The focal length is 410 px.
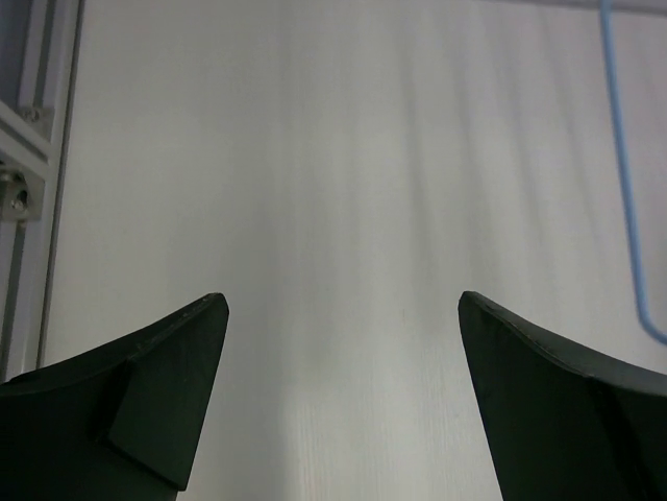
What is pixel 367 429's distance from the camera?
1.324 feet

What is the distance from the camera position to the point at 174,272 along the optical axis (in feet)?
1.349

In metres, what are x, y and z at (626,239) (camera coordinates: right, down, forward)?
(0.361, -0.014, 0.504)

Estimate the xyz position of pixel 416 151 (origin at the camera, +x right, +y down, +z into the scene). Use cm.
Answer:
(9.3, -11.9, 48.8)

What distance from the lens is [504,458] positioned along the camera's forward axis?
0.106 metres

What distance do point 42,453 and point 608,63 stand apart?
2.380ft

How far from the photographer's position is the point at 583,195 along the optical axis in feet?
1.673

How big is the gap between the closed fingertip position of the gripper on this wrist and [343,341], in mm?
281

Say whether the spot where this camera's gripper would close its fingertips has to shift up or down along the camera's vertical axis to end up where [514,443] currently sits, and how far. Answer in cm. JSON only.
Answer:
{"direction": "down", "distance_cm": 2.9}

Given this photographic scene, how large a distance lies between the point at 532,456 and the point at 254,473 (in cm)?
35.2

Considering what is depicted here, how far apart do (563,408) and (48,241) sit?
1.501 feet

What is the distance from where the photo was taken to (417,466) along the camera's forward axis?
0.403m

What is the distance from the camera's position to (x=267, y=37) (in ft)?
1.629

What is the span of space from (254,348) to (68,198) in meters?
0.245

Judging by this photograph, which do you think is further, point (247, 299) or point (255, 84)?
point (255, 84)

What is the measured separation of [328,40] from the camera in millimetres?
509

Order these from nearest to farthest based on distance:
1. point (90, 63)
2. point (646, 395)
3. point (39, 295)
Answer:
point (646, 395) → point (39, 295) → point (90, 63)

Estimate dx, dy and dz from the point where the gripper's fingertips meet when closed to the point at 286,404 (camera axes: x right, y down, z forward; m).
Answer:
(-0.053, 0.131, 0.248)

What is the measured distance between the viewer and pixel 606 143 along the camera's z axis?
1.756 ft

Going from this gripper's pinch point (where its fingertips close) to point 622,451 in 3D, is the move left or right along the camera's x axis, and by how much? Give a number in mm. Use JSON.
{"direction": "right", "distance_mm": 42}

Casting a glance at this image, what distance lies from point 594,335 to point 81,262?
56.1 cm

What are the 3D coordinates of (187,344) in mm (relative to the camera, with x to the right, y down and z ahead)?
(-42, 26, 112)

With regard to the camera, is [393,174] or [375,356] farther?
[393,174]

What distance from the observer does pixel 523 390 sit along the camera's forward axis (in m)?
0.096

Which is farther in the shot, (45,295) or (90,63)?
(90,63)

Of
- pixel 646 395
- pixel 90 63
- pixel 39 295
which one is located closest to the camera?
pixel 646 395

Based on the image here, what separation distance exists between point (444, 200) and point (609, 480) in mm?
431
